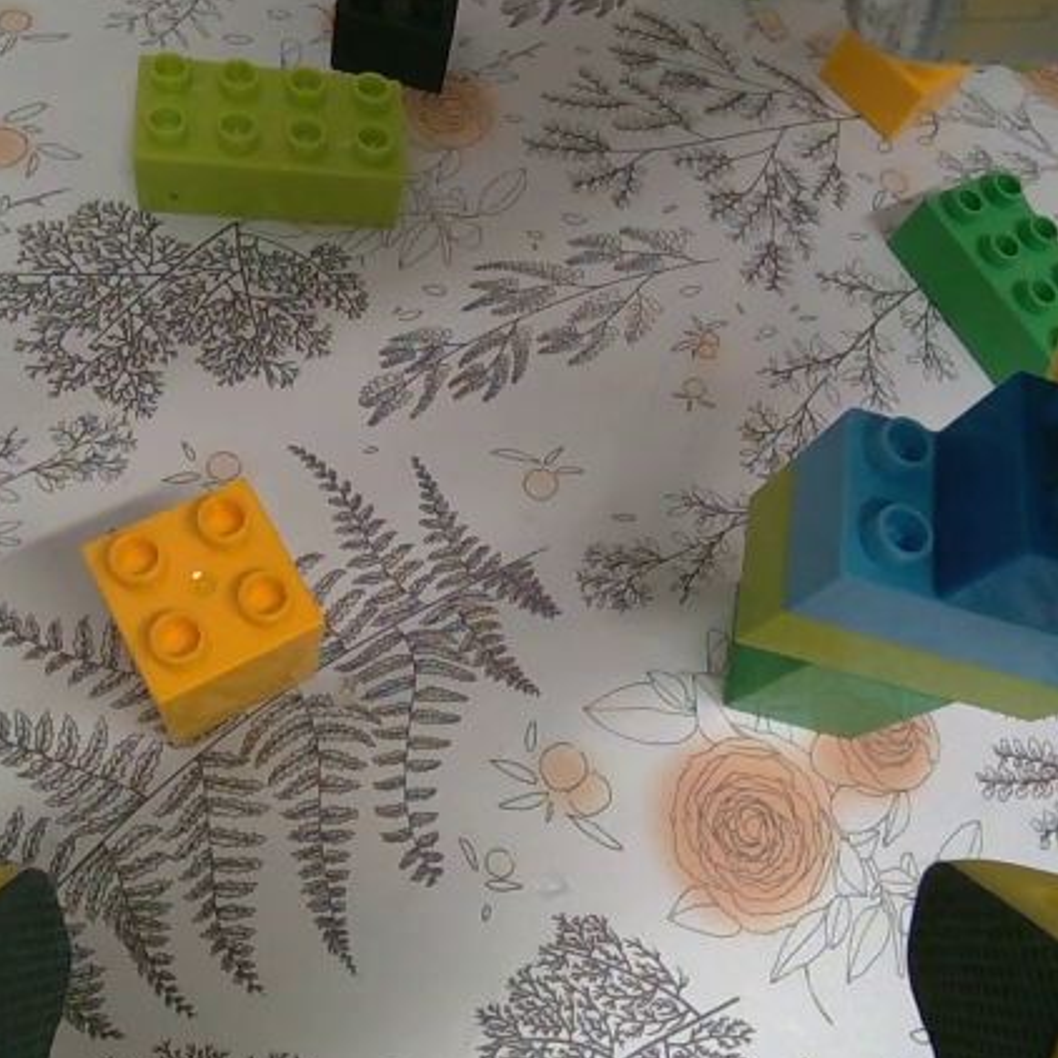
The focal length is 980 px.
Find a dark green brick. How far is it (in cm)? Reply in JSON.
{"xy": [991, 261], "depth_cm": 26.3}
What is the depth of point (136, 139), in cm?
22.6
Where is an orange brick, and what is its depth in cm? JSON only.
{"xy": [201, 602], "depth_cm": 16.8}
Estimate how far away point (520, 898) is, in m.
0.198
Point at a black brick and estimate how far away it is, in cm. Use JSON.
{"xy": [399, 13], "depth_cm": 25.6}
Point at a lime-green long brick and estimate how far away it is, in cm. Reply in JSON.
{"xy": [272, 136], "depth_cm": 23.3}
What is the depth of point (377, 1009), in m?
0.185
